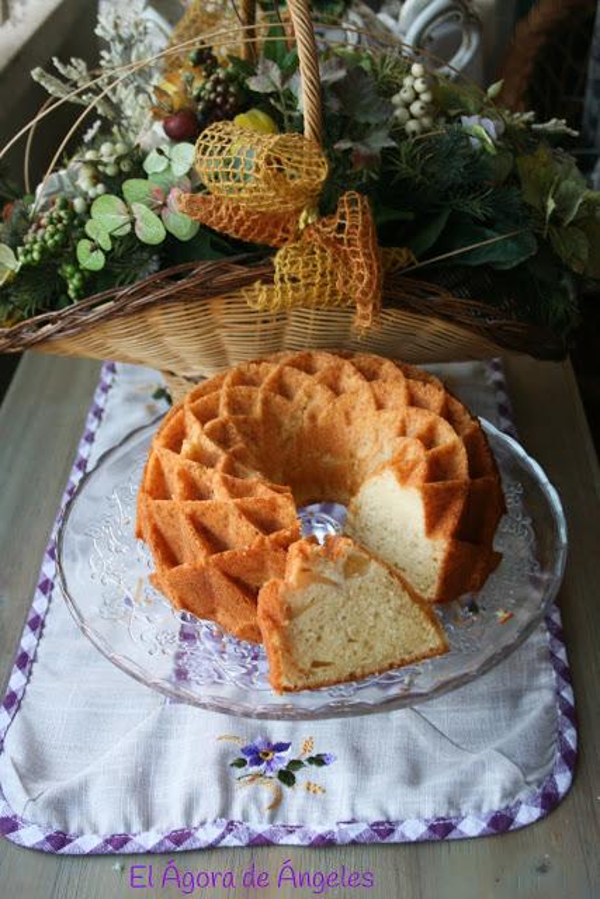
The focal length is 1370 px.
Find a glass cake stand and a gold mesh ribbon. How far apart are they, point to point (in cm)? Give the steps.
Glass cake stand: pixel (239, 662), depth ≈ 88.1 cm
Gold mesh ribbon: pixel (288, 221), depth ≈ 95.8 cm
Difference across the image ≈ 29.7 cm
Depth difference = 95.8 − 88.1 = 7.7 cm
Distance = √(difference across the image² + depth difference²) = √(29.7² + 7.7²) = 30.7 cm
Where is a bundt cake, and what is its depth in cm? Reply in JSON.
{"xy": [311, 460], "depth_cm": 100.9}
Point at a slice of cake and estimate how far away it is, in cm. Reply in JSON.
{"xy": [342, 618], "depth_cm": 85.7}
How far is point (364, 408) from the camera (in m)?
0.98
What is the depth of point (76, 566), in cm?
94.0
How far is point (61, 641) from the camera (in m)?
0.97
